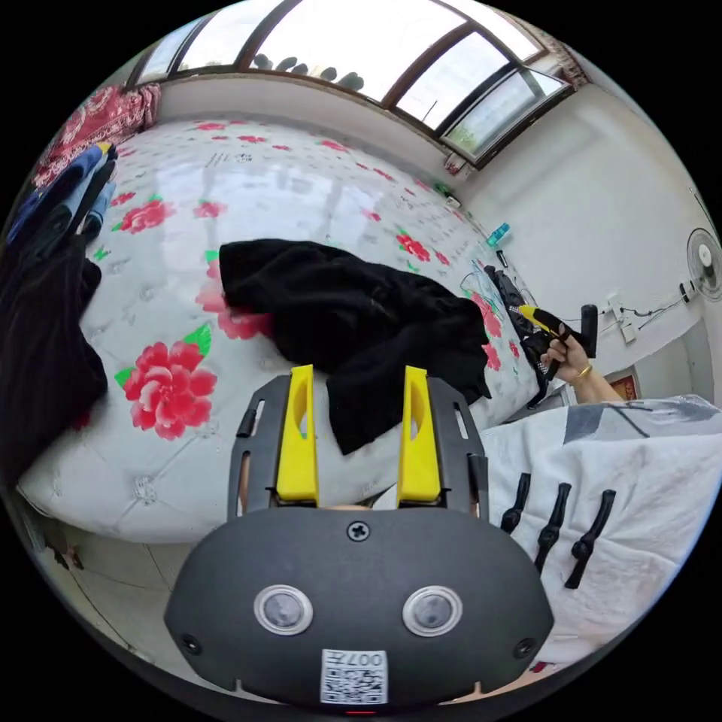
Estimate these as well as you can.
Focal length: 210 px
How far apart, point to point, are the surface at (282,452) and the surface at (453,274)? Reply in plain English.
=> Around 77.0cm.
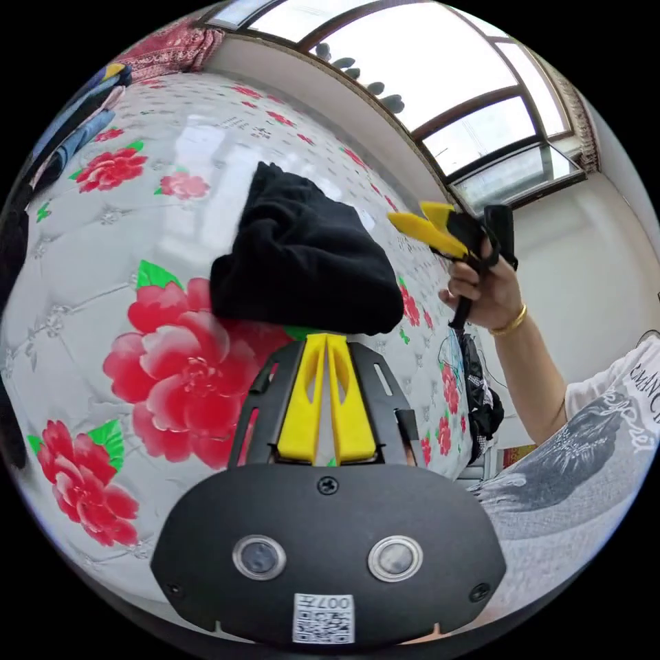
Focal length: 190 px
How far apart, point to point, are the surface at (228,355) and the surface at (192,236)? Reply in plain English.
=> Around 15.1cm.
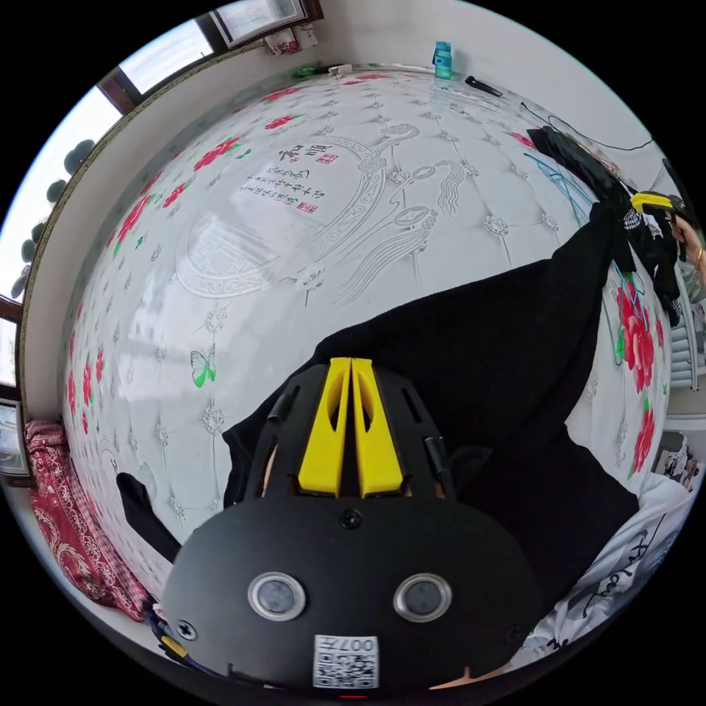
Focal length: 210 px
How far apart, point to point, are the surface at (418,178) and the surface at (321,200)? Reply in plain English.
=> Around 12.7cm.
